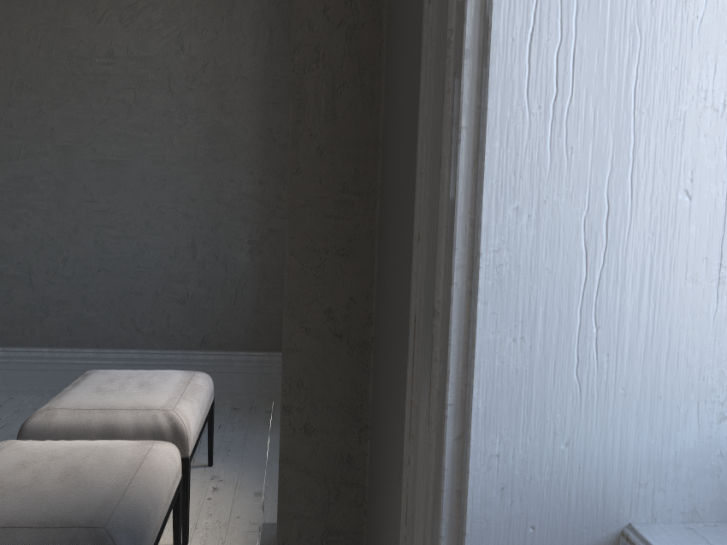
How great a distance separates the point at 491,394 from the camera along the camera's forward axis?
75 cm

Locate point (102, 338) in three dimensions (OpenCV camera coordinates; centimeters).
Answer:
(-157, 40, 461)

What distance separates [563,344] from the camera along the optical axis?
2.46 feet

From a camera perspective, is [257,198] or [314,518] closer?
[314,518]

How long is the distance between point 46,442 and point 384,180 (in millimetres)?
1426

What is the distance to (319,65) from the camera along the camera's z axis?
5.23ft

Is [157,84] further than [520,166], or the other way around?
[157,84]

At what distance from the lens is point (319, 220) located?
64.0 inches

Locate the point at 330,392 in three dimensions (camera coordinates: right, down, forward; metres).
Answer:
(-0.07, 0.26, 1.66)

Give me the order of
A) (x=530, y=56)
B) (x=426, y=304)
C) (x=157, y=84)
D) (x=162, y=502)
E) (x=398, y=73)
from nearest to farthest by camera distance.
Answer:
(x=530, y=56), (x=426, y=304), (x=398, y=73), (x=162, y=502), (x=157, y=84)

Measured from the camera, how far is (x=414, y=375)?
3.02 ft

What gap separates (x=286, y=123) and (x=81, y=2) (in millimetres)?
1353

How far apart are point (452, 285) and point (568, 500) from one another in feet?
0.82

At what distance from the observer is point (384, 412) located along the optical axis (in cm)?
144

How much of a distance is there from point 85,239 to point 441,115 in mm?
4123

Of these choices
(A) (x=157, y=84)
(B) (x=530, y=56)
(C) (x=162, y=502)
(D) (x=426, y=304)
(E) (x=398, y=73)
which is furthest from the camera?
(A) (x=157, y=84)

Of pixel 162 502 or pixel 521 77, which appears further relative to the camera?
pixel 162 502

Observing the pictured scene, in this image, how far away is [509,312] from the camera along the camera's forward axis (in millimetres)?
741

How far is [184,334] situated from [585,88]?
4.17 m

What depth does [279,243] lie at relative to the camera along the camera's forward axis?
183 inches

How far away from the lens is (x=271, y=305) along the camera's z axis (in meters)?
4.68

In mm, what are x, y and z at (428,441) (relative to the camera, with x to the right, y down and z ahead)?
(69, 179, 801)

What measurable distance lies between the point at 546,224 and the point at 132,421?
87.9 inches
